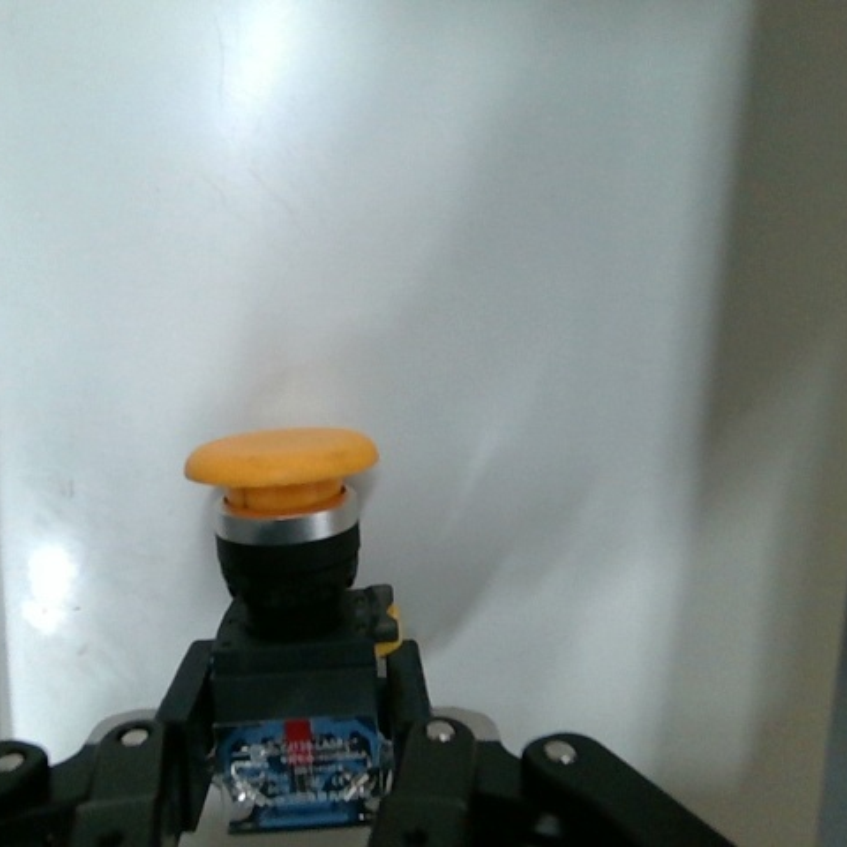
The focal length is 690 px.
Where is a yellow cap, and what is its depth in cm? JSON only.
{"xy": [276, 472], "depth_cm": 13.7}
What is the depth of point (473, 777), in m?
0.106
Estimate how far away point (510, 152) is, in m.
0.172
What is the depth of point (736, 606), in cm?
19.8
